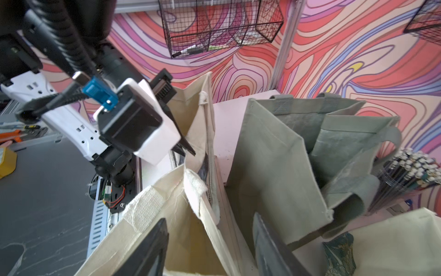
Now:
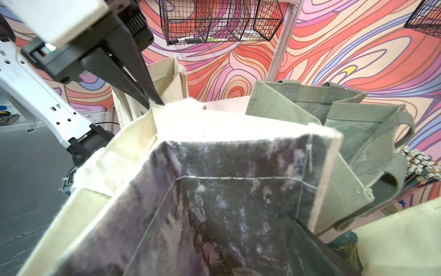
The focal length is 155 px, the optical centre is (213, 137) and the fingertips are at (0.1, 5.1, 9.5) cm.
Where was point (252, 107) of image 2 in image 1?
[247, 121]
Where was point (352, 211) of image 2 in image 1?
[317, 227]
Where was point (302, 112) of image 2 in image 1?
[289, 131]
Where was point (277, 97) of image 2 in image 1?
[267, 115]
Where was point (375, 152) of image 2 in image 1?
[356, 168]
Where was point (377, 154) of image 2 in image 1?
[357, 171]
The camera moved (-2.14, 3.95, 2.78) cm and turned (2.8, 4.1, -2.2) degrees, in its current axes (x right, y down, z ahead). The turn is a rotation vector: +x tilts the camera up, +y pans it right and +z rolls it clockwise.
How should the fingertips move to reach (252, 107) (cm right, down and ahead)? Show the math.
Match in image 1: (247, 121)
Lens distortion: small
Without the rotation = (247, 121) rotated by (-2.8, -4.1, 2.2) degrees = (236, 130)
Parallax in y = 130 - 107 = 23 px
Pixels from centre = 130 - 137 = -7 px
Depth = (focal length · move down - pixels from centre · move ahead) / parallax = (155 · 3.95 - (-7) · 2.78) / 23 = (612.25 - (-19.46)) / 23 = 631.71 / 23 = 27.5 cm
Right of the camera ≈ 7.0 cm
Down from the camera ≈ -5.1 cm
From the fingertips = (right, down, depth) - fingertips = (7.0, -5.1, 27.5) - (0.1, 5.1, 9.5) = (6.9, -10.2, 18.0) cm
Is that point where the fingertips would close? no
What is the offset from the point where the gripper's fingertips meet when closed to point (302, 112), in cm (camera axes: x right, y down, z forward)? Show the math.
Match in image 1: (289, 131)
Lens distortion: small
Without the rotation = (289, 131) rotated by (-2.8, -4.1, 2.2) degrees = (276, 141)
Parallax in y = 141 - 112 = 29 px
Pixels from centre = 141 - 137 = 4 px
Depth = (focal length · move down - pixels from centre · move ahead) / parallax = (155 · 3.95 - 4 · 2.78) / 29 = (612.25 - 11.12) / 29 = 601.13 / 29 = 20.7 cm
Right of the camera ≈ 12.0 cm
Down from the camera ≈ -3.2 cm
From the fingertips = (right, down, depth) - fingertips = (12.0, -3.2, 20.7) - (0.1, 5.1, 9.5) = (11.9, -8.3, 11.2) cm
Is that point where the fingertips would close? no
